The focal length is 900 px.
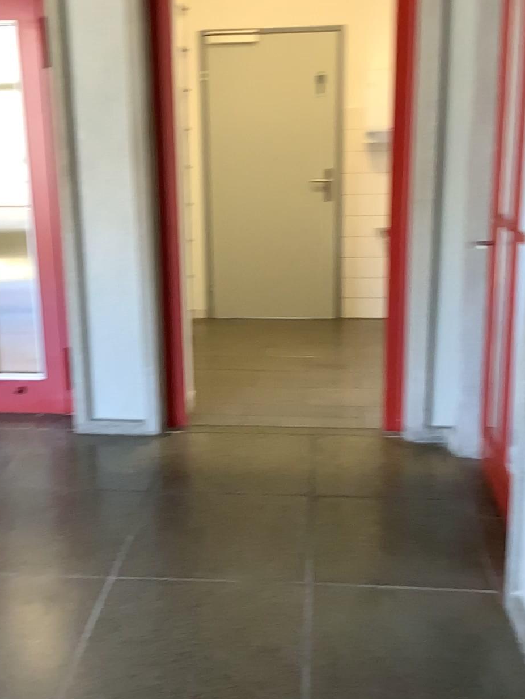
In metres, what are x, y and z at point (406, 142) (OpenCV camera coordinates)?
(0.64, -0.92, 3.99)

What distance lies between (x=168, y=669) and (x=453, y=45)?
9.04ft

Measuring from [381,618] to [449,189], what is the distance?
199 cm

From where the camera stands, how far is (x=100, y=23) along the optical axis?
12.7ft

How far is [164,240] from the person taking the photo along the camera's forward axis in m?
4.19

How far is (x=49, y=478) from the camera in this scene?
12.7 ft

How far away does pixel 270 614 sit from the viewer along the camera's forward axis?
285 cm

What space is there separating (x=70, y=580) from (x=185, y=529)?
1.71ft

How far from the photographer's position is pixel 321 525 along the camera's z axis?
344cm

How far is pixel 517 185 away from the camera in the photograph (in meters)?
3.13

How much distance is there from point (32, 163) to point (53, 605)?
223 centimetres

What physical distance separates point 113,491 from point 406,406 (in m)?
1.46

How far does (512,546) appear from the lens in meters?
2.81

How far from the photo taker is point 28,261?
4.47 m

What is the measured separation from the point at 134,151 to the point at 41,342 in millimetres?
1138

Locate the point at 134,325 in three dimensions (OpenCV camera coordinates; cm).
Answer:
(-60, -11, 424)

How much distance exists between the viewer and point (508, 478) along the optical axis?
9.49 ft

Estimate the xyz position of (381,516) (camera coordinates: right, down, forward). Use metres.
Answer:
(0.46, 0.64, 3.51)
